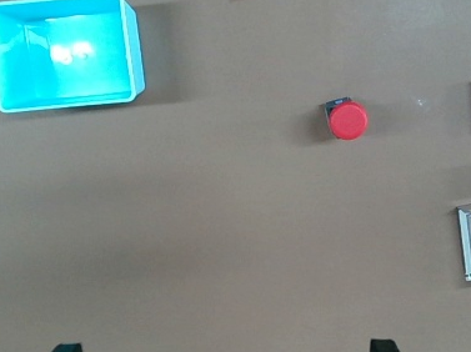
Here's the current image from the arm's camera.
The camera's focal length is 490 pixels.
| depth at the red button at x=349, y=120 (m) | 0.485 |
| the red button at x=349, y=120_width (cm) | 3.9 |
